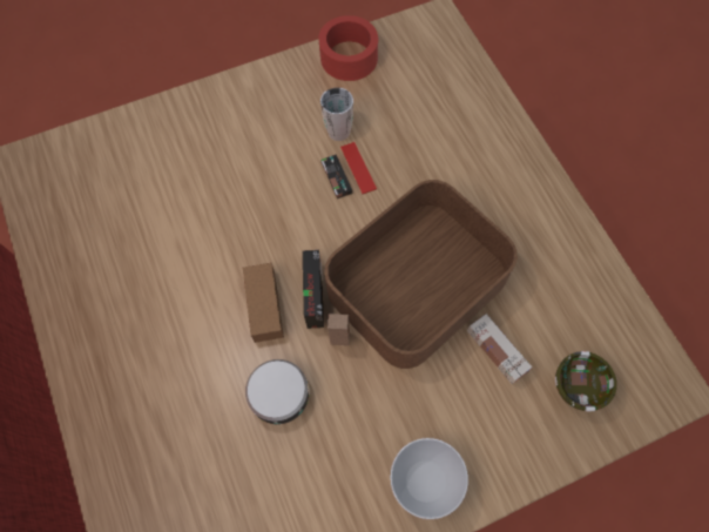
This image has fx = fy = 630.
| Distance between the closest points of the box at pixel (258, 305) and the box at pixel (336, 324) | 0.069 m |
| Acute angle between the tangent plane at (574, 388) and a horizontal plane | 0 deg |
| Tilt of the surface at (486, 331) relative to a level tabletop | 0 deg |
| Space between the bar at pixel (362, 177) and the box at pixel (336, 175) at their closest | 0.013 m |
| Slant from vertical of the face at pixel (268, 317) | 90 deg |
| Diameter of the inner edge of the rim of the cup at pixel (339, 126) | 0.048 m |
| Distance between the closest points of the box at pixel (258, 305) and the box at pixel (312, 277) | 0.035 m |
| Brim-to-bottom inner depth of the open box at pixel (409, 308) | 0.069 m |
